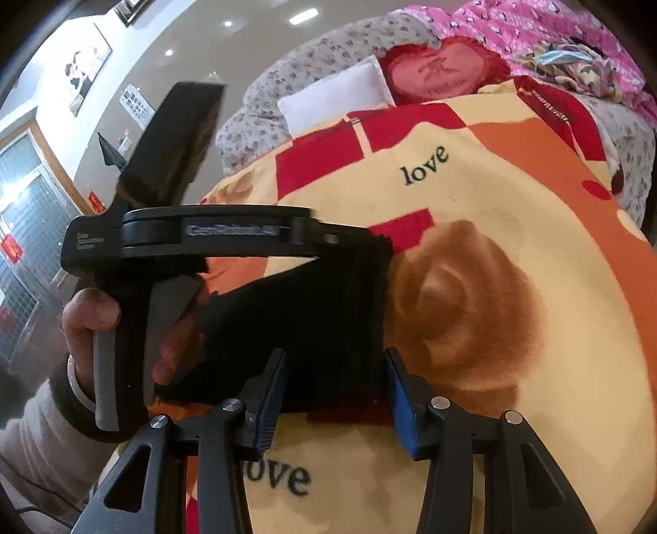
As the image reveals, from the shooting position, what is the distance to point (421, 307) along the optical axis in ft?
0.46

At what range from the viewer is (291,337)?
0.539ft

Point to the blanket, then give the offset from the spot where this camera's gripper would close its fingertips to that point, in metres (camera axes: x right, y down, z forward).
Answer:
(513,184), offset (0.120, -0.108, -0.004)

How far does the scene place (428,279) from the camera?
15.0 cm

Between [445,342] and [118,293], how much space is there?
17.6 centimetres

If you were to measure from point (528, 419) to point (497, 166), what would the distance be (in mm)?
162

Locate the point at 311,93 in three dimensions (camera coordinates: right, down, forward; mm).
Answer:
(-69, -704, 699)

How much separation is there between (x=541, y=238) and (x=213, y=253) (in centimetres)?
16.7

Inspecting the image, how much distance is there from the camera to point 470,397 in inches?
3.73

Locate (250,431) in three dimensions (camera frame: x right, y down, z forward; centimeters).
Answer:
(-2.6, 4.5, 7.0)

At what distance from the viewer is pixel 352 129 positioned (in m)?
0.29

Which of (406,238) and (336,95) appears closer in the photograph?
(406,238)

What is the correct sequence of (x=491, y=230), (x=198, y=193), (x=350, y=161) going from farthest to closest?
(x=198, y=193), (x=350, y=161), (x=491, y=230)

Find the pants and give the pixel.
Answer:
(313, 312)

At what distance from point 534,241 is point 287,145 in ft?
1.73

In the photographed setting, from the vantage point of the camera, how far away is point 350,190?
0.808ft

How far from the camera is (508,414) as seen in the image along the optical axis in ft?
0.21

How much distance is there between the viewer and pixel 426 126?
0.20 meters

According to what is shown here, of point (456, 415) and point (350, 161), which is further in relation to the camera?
point (350, 161)
